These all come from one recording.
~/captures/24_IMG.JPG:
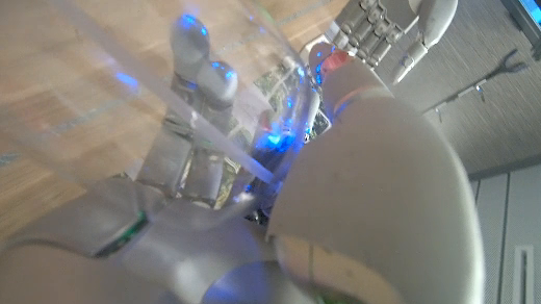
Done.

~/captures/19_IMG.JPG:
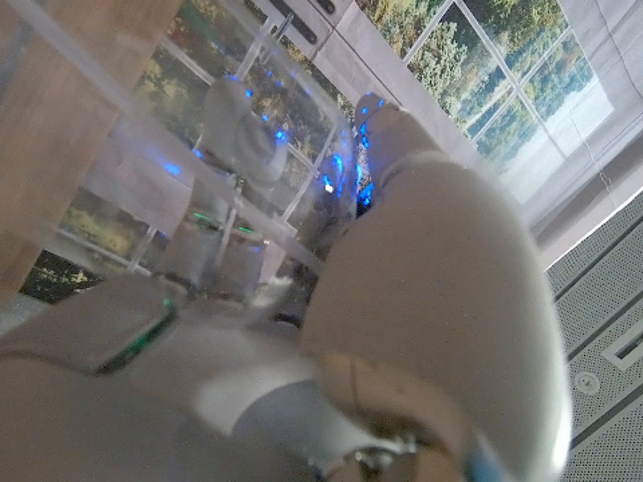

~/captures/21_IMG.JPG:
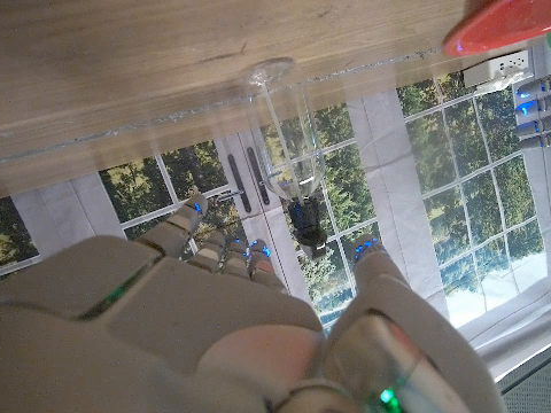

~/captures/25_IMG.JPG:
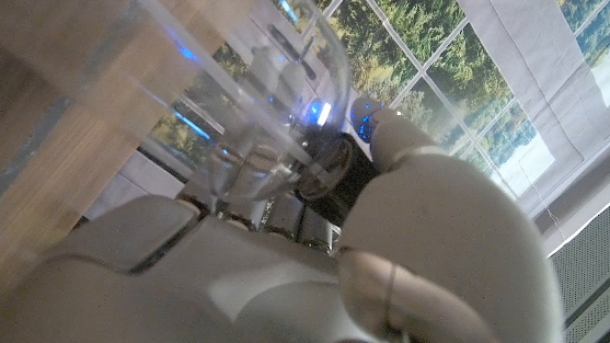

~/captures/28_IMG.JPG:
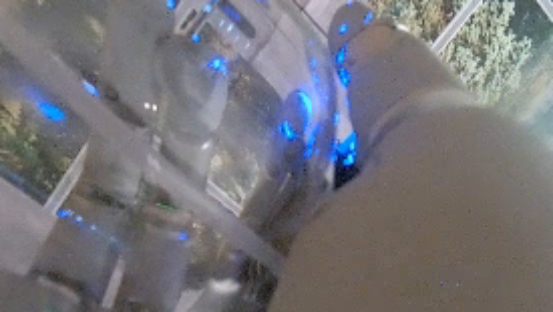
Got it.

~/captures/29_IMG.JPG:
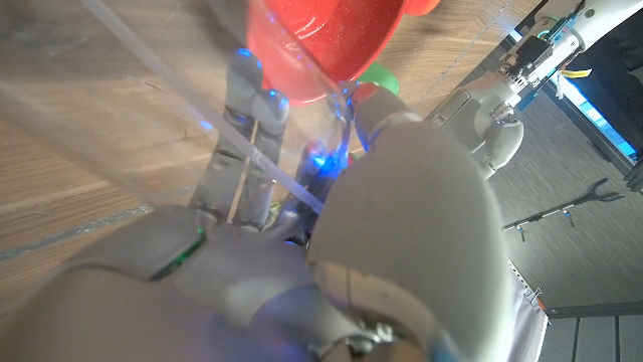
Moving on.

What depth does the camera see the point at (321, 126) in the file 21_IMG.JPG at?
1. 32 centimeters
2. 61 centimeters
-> 2
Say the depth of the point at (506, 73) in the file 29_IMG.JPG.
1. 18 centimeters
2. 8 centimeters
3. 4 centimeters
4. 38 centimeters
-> 4
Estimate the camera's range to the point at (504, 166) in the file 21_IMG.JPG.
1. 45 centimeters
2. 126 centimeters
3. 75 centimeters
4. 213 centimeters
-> 3
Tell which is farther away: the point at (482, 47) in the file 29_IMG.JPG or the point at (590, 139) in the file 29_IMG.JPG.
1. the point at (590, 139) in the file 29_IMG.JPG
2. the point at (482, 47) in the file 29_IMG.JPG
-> 1
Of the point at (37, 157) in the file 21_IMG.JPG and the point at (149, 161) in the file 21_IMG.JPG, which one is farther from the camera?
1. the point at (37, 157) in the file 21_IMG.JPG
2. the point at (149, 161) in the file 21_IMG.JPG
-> 2
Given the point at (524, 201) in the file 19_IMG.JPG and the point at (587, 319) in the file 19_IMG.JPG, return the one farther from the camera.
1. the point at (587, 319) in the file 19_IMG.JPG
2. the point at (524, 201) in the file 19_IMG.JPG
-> 1
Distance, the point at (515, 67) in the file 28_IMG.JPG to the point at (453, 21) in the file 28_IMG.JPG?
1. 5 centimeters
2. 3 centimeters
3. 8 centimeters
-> 3
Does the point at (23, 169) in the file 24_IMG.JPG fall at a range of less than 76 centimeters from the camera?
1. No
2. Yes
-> 2
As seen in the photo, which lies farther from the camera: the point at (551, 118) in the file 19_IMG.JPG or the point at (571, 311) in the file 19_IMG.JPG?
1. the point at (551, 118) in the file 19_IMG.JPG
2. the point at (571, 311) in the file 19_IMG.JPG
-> 2
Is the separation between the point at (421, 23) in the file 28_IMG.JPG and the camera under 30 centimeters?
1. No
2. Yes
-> 1
